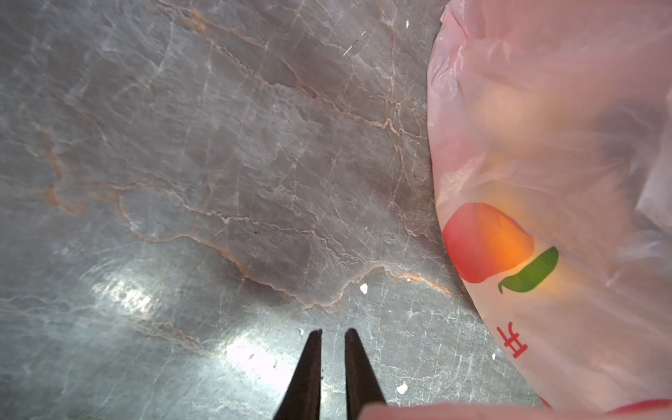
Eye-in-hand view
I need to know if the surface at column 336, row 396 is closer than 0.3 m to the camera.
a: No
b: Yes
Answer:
b
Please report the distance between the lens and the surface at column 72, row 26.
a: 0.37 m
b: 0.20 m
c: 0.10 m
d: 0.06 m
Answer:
c
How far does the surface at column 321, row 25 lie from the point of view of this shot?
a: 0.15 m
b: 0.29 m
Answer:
a
